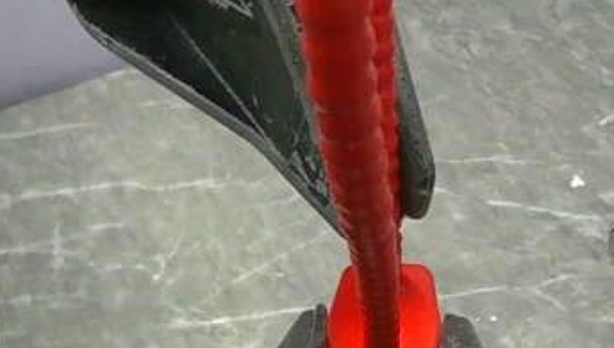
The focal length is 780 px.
Need the closer of the spot at (589,247) and the spot at (81,250) to the camera.

spot at (589,247)

Need the closer of the spot at (100,84) and the spot at (498,204) to the camera.

spot at (498,204)

Need the closer of the spot at (340,188) and the spot at (591,107) to the camera.

spot at (340,188)

depth of the spot at (265,265)
(in centimetres) Leave out the unit.

57.5

